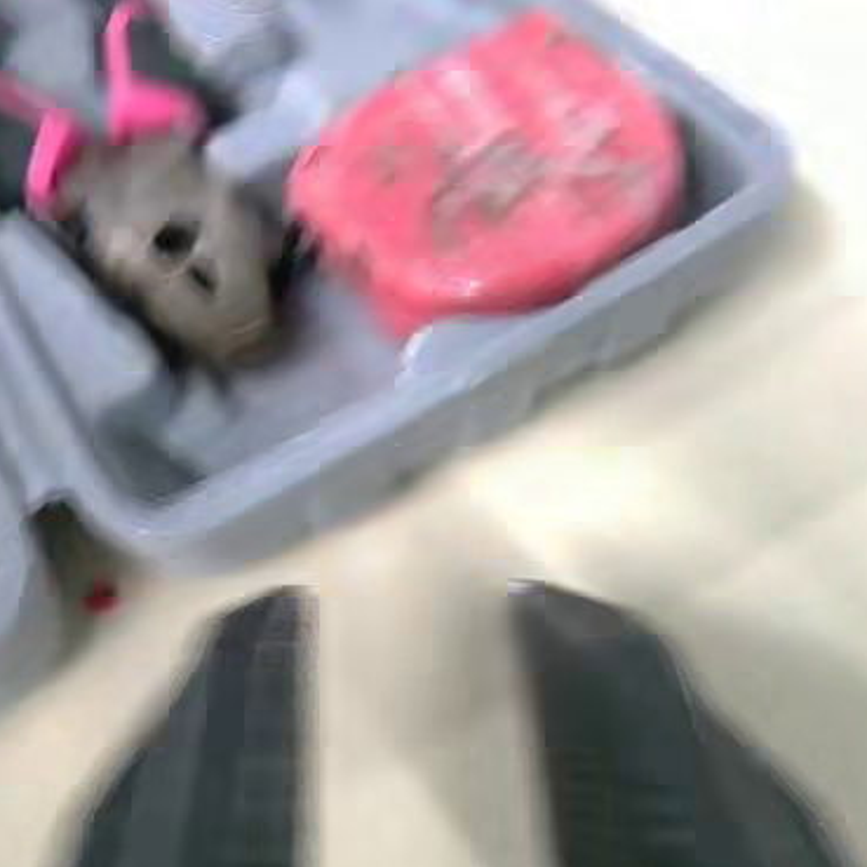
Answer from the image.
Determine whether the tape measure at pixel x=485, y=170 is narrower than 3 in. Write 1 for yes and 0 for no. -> 1
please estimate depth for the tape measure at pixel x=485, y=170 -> 6.0 in
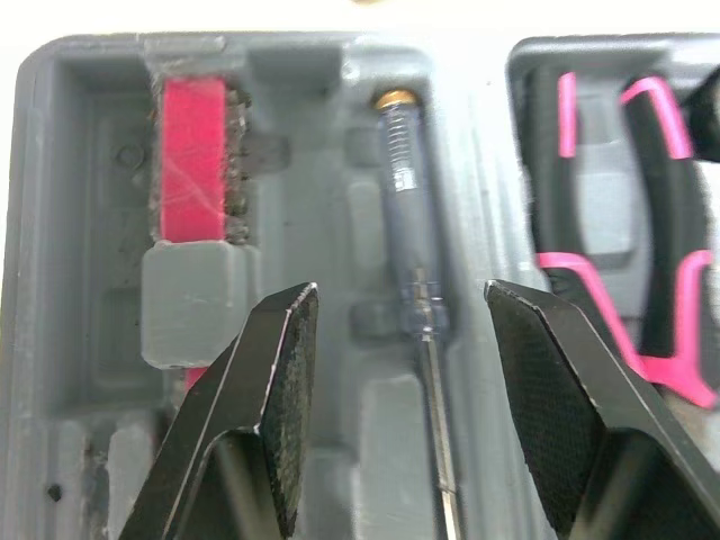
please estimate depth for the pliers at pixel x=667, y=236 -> 4.9 in
